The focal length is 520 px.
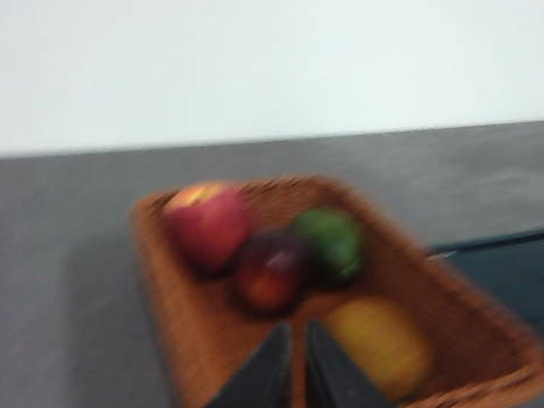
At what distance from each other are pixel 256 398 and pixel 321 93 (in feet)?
2.44

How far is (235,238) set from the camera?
0.41 m

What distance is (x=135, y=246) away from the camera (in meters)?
0.50

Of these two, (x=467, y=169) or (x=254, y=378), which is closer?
(x=254, y=378)

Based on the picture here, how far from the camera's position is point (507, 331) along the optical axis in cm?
29.8

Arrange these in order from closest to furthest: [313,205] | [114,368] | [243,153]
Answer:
[114,368] → [313,205] → [243,153]

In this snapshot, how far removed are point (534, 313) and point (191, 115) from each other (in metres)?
0.51

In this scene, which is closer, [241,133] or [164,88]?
[164,88]

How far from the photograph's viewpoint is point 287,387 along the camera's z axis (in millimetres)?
105

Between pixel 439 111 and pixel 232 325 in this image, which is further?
pixel 439 111

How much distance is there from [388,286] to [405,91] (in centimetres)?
52.9

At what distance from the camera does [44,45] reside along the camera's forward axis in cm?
64.6

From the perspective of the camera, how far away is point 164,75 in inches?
27.90

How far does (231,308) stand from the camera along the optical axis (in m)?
0.40

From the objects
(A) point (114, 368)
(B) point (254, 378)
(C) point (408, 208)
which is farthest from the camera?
(C) point (408, 208)

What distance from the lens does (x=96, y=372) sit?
34.9 cm

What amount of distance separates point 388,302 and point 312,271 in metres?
0.06

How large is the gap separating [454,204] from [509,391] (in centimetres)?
38.0

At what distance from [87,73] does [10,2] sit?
4.28 inches

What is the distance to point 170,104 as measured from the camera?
0.73 meters

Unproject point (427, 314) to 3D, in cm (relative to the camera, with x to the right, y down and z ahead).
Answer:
(10.6, 7.6, 35.3)

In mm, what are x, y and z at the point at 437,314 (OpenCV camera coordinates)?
(110, 74, 345)

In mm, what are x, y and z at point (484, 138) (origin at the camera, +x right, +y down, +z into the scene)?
(350, -109, 852)
